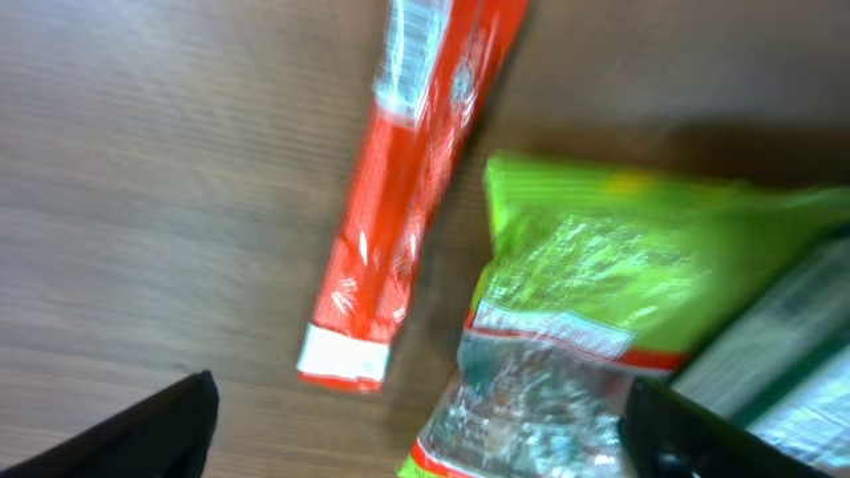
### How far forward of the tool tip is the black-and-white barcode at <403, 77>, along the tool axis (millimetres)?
51 mm

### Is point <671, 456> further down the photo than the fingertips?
yes

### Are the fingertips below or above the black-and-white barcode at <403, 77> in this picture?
below

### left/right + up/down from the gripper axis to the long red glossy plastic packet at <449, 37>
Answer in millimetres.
right 7 mm, then up 72 mm

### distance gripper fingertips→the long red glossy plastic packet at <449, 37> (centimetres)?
9.0 cm

